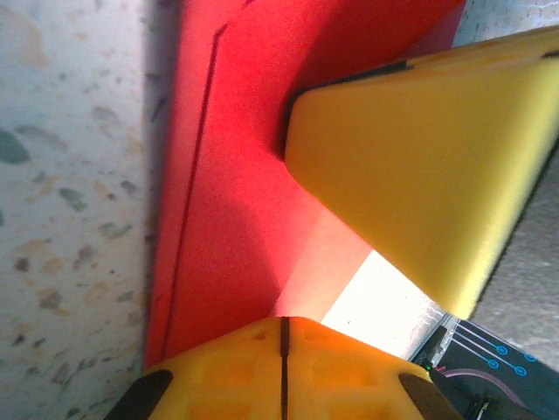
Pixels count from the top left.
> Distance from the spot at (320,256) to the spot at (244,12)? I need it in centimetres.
Looks like 6.7 cm.
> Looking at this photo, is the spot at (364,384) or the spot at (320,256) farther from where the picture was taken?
Probably the spot at (320,256).
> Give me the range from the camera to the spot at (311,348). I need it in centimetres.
Roughly 7.1 cm from the viewpoint.
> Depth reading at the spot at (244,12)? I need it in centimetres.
Maybe 4.5 cm.
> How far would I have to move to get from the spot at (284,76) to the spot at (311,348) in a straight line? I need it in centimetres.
Best guess: 5.4 cm.
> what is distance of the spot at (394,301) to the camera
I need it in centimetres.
Roughly 19.6 cm.
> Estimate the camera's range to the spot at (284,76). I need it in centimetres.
5.6 cm, roughly.
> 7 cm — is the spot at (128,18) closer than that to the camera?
Yes
